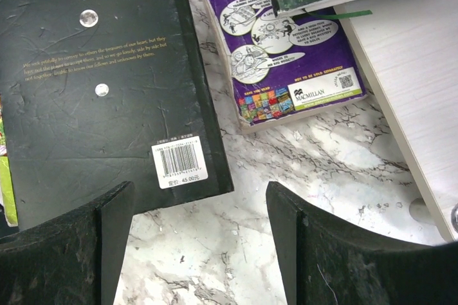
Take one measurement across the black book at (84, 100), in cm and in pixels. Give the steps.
Physical size ≈ 15.0 cm
Edge pixels: (3, 113), (206, 83)
Apparent size = √((206 - 3)² + (113 - 83)²) = 205 px
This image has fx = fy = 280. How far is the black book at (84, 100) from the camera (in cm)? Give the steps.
Depth = focal length × physical size / apparent size = 280 × 15.0 / 205 = 20.5 cm
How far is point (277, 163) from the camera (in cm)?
30.0
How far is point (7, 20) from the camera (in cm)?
21.0
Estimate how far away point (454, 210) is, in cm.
21.1
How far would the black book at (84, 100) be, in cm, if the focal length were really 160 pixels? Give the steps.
Depth = focal length × physical size / apparent size = 160 × 15.0 / 205 = 11.7 cm
